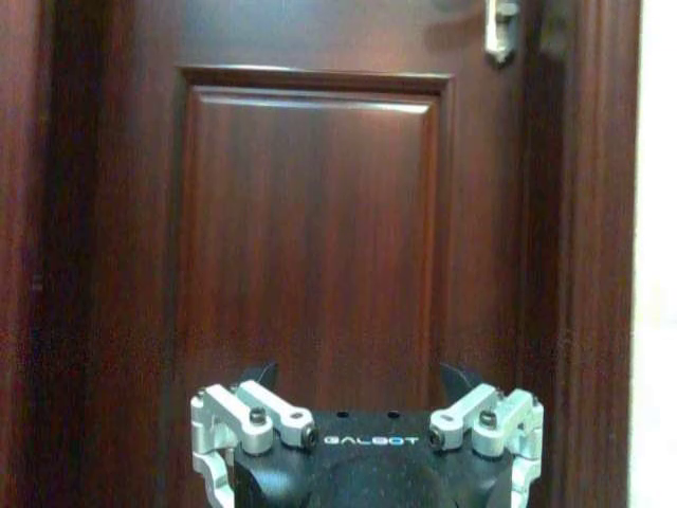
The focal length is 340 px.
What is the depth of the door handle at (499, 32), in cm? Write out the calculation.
Actual span ≈ 4.7 cm
Edges: (486, 32), (517, 33)
Apparent span = √((517 - 486)² + (33 - 32)²) = 31 px
Depth = focal length · actual span / apparent span = 340 · 4.7 / 31 = 51.5 cm
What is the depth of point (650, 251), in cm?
42.3
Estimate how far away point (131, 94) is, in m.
0.549
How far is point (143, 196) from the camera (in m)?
0.545
